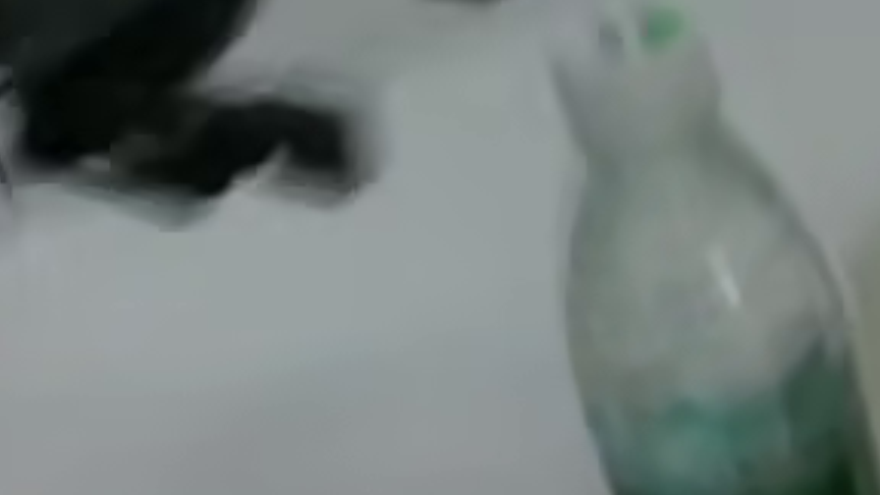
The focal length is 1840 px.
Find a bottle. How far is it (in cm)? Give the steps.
Location: (704, 300)
Edges: (583, 408), (847, 343)
Span in pixels = sqrt((847 - 583)^2 + (408 - 343)^2) = 272 px
Physical span: about 5.7 cm
Depth = focal length * physical span / span in pixels = 1840 * 5.7 / 272 = 38.6 cm
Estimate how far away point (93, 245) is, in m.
0.741
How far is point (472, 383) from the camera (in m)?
0.570
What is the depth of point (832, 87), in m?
0.683
